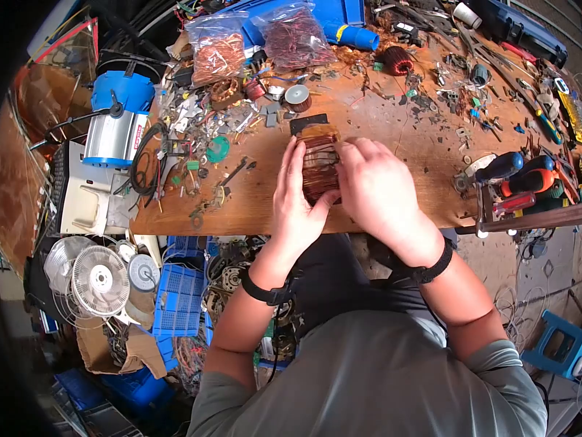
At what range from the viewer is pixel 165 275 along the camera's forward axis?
975mm

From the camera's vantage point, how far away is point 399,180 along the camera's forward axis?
0.211m

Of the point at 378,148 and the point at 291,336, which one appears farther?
the point at 291,336

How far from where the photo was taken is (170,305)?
98.6cm

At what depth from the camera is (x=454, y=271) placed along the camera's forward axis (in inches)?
8.60

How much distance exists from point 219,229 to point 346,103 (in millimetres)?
401

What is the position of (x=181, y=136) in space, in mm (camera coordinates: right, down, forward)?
(-326, -235, 566)

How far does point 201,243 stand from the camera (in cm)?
122.8

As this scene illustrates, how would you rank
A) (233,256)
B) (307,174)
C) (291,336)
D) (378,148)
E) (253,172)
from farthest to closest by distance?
1. (233,256)
2. (291,336)
3. (253,172)
4. (307,174)
5. (378,148)

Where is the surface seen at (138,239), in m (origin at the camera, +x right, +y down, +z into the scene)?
(-0.752, 0.100, 0.905)

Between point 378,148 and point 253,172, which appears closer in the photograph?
point 378,148

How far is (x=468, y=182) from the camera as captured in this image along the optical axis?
1.102 feet

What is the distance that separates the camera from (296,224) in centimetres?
30.3

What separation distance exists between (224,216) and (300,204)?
25.6 cm

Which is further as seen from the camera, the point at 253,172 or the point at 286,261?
the point at 253,172

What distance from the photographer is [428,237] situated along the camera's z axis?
0.689ft

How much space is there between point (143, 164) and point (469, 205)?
0.905 m

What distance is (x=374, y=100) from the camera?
1.357 ft

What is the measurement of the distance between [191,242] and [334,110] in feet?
3.478

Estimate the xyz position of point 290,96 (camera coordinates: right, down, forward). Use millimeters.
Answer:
(-7, -258, 424)

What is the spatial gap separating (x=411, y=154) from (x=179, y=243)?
3.639 feet

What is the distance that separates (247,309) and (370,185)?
260 millimetres

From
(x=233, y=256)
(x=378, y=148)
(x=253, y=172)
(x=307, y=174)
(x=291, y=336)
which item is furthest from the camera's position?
(x=233, y=256)
